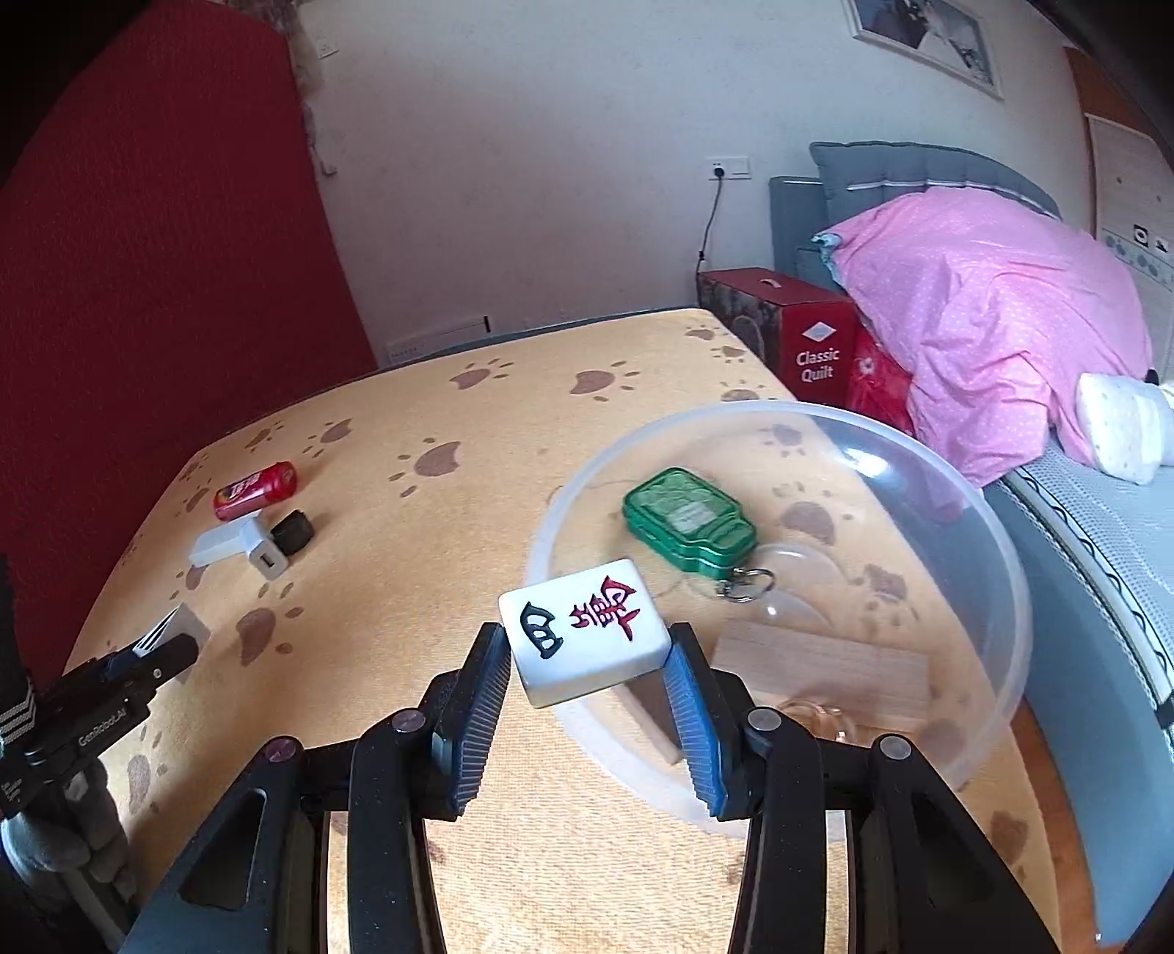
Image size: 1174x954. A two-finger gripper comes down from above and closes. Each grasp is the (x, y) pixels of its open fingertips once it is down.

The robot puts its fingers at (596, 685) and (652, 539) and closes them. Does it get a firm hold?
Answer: No

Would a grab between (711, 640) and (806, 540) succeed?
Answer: No

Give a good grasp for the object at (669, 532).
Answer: [[632, 572], [736, 495]]

